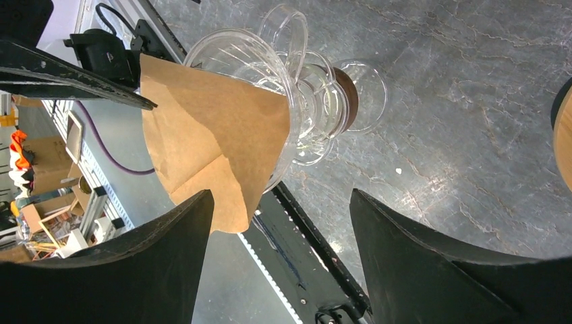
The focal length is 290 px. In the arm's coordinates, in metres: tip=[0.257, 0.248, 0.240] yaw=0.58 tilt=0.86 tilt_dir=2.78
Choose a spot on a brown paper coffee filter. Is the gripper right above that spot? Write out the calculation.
Brown paper coffee filter: pixel (217, 123)
Going straight down, the gripper lands at: (394, 139)
Gap right in the image ≈ -0.046 m
Gap up in the image ≈ 0.035 m
Image right, in the arm's axes = (cos(yaw), sin(yaw)) = (cos(0.58), sin(0.58)) = (0.836, 0.548)
Image up, in the arm's axes = (-sin(yaw), cos(yaw)) = (-0.548, 0.836)
Move = gap right × image right + gap up × image up = -0.046 × (0.836, 0.548) + 0.035 × (-0.548, 0.836) = (-0.058, 0.004) m
Goal = tip + move = (0.257, 0.248) + (-0.058, 0.004) = (0.199, 0.252) m
Length of the move = √((-0.058)² + 0.004²) = 0.058 m
Lined up (within 0.02 m)? 0.058 ≥ 0.02, so no
